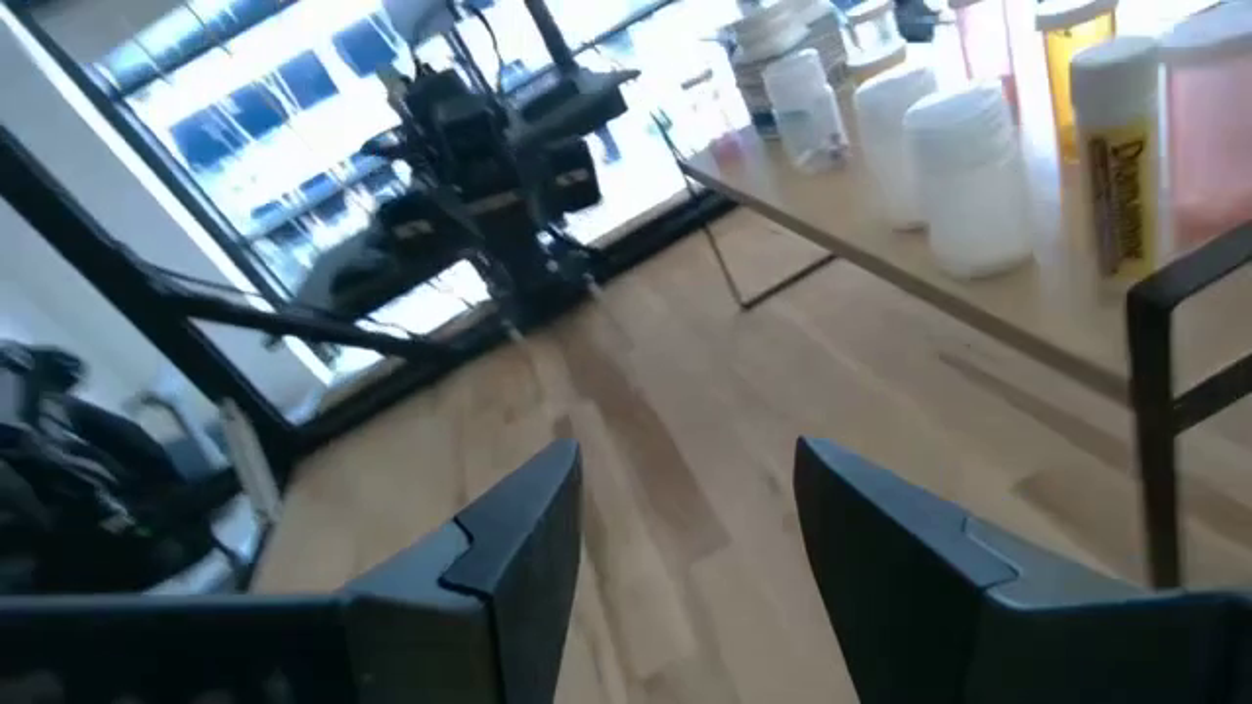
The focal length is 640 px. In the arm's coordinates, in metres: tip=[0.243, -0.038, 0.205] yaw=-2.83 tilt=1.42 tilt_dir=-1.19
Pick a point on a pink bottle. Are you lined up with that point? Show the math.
Pink bottle: at (1215, 61)
Going straight down, the gripper lands: below the image
Offset right in the image ≈ 0.160 m
Offset up in the image ≈ 0.107 m
Image right, in the arm's axes = (cos(yaw), sin(yaw)) = (cos(-2.83), sin(-2.83)) = (-0.952, -0.307)
Image up, in the arm's axes = (-sin(yaw), cos(yaw)) = (0.307, -0.952)
Move = offset right × image right + offset up × image up = 0.160 × (-0.952, -0.307) + 0.107 × (0.307, -0.952) = (-0.119, -0.151) m
New position = tip + move = (0.243, -0.038) + (-0.119, -0.151) = (0.124, -0.189) m
Distance to move = √((-0.119)² + (-0.151)²) = 0.192 m
Lined up (within 0.02 m)? 0.192 ≥ 0.02, so no
